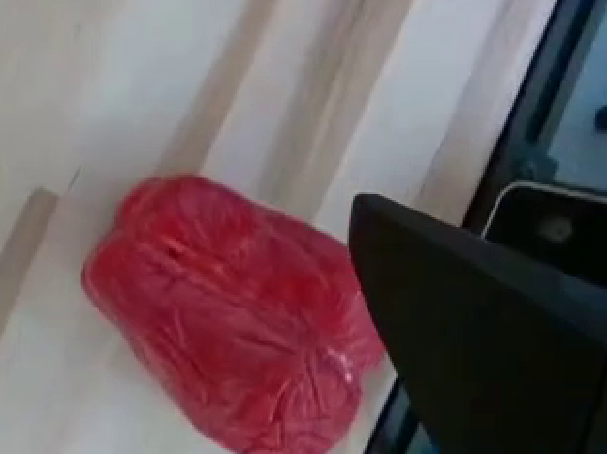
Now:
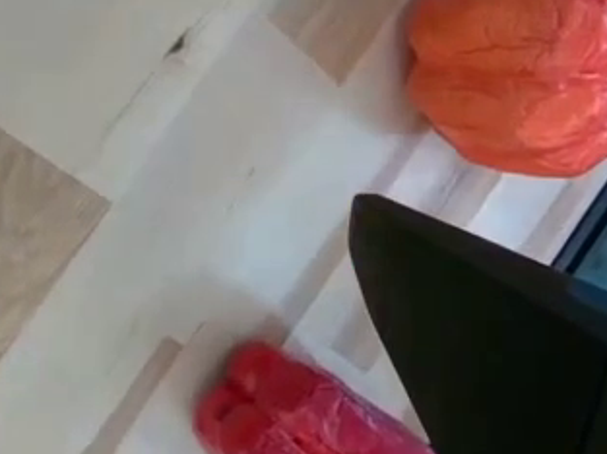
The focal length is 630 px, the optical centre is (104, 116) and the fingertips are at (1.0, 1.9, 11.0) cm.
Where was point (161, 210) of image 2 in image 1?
out of view
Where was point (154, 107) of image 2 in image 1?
out of view
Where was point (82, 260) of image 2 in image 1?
out of view
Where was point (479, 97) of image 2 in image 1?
out of view
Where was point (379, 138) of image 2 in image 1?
out of view
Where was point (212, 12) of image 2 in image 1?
out of view
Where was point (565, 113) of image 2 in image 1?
out of view
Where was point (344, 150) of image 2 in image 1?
out of view
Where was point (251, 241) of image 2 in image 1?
[114, 64]
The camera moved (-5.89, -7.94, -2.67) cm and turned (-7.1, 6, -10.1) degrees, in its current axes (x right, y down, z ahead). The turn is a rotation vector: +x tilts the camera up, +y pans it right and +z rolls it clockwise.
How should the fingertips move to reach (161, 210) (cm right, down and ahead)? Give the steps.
Same point in image 1: out of view, so can't triangulate
Depth ~ 19.4 cm
Right of the camera = (x - centre x) * depth / focal length = (161 - 104) * 19.4 / 630 = 1.8 cm
Down from the camera = (y - centre y) * depth / focal length = (210 - 116) * 19.4 / 630 = 2.9 cm
Offset = (right, down, depth) - fingertips = (1.8, 2.9, 19.4) - (1.0, 1.9, 11.0) = (0.8, 1.0, 8.4) cm
Between the fingers? no
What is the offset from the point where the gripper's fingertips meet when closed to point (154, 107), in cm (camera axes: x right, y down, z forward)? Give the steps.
Same point in image 1: out of view, so can't triangulate
Depth ~ 18.6 cm
Right of the camera = (x - centre x) * depth / focal length = (154 - 104) * 18.6 / 630 = 1.5 cm
Down from the camera = (y - centre y) * depth / focal length = (107 - 116) * 18.6 / 630 = -0.3 cm
Offset = (right, down, depth) - fingertips = (1.5, -0.3, 18.6) - (1.0, 1.9, 11.0) = (0.5, -2.2, 7.6) cm
Between the fingers? no
